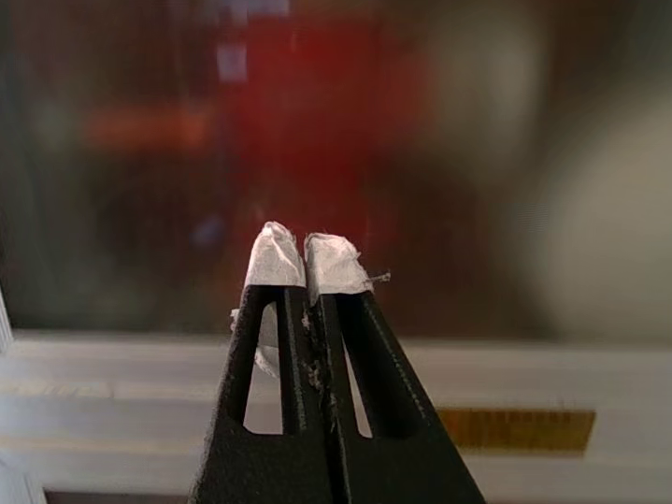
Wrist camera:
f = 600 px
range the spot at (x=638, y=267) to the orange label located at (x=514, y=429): 11.1 centimeters
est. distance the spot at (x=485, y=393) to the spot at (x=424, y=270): 7.6 centimeters
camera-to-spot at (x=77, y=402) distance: 32.6 centimeters
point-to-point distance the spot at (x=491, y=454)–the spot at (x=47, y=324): 27.0 centimeters
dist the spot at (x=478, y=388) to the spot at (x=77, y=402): 22.6 centimeters
